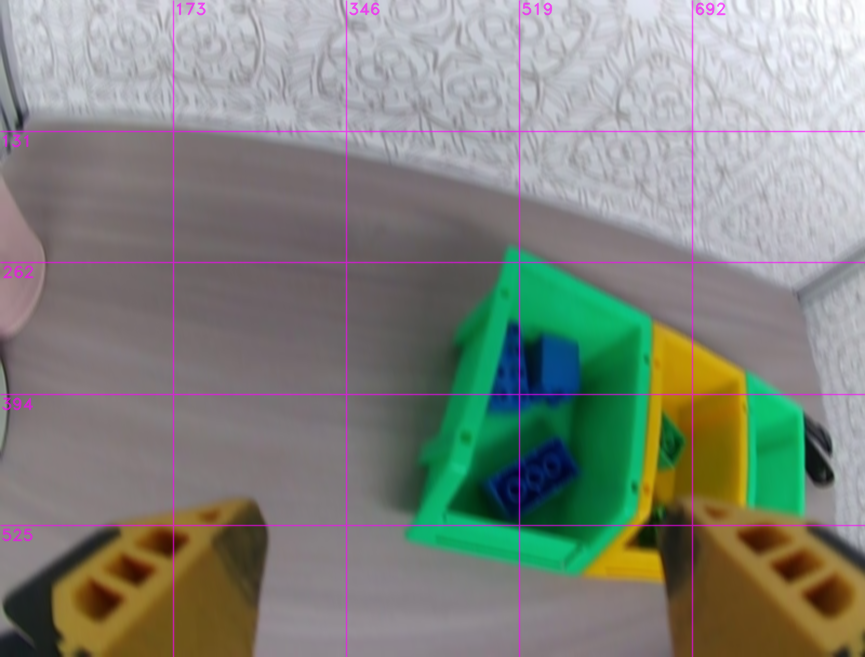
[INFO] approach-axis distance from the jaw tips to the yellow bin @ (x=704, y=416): 20.4 centimetres
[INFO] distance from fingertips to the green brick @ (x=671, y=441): 30.4 centimetres
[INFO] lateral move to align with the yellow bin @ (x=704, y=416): 22.0 centimetres right
